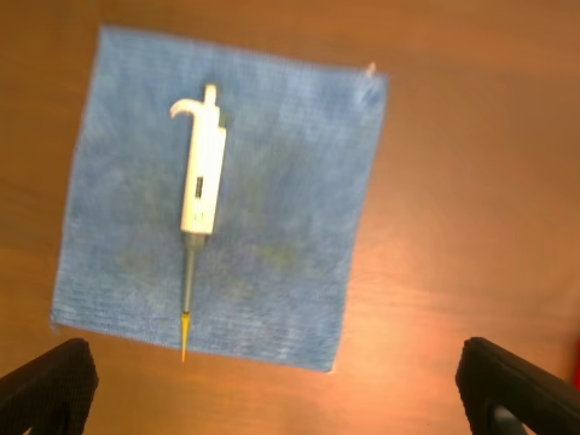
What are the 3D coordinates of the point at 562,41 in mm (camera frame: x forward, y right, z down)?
(424, 283, -183)

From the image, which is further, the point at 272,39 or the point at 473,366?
the point at 272,39

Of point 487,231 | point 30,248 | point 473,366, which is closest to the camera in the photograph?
point 473,366

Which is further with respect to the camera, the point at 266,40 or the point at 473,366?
the point at 266,40

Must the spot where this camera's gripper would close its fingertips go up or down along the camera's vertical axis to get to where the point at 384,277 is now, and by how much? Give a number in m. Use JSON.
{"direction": "down", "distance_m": 0.026}

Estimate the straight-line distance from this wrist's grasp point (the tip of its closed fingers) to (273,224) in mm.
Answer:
301

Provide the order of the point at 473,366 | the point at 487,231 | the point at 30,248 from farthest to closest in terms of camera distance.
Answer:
the point at 487,231, the point at 30,248, the point at 473,366

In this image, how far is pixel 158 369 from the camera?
389 millimetres

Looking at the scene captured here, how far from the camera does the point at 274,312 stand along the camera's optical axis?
1.306 ft

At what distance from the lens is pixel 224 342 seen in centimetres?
39.3

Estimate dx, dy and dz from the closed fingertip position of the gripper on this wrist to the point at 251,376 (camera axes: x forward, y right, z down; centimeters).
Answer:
(30.2, -3.4, 12.7)

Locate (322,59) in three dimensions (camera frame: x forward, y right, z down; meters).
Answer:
(0.400, 0.032, -0.160)

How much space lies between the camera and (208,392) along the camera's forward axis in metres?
0.394

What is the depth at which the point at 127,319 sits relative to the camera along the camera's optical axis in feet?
1.257

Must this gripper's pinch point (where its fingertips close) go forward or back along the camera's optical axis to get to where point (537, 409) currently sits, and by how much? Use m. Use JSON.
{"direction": "back", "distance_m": 0.029}

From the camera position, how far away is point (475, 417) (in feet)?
0.283

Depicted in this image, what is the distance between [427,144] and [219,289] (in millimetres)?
259

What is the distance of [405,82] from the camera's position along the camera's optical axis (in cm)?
40.9

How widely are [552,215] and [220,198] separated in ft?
1.142

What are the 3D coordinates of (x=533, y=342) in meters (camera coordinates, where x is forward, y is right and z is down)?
(0.427, 0.257, 0.132)

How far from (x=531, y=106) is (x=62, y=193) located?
489 millimetres

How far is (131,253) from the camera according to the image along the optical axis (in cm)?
38.2

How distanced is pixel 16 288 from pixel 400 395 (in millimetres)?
408

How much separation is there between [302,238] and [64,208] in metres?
0.240

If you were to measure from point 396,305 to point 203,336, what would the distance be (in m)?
0.201

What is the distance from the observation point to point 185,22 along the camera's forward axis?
386 millimetres

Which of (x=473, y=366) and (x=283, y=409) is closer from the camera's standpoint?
(x=473, y=366)
